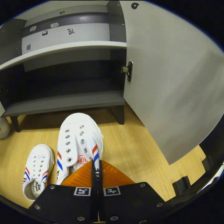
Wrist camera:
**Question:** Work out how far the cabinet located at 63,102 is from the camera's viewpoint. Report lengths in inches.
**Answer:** 11.6 in

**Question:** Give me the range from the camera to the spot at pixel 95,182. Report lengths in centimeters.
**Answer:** 7.6 cm

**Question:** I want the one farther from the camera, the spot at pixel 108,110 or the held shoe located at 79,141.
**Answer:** the spot at pixel 108,110

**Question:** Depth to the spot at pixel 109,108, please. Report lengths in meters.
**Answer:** 0.503 m

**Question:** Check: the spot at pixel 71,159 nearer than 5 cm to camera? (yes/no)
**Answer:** no

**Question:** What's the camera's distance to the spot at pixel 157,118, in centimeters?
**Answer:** 18.0 cm

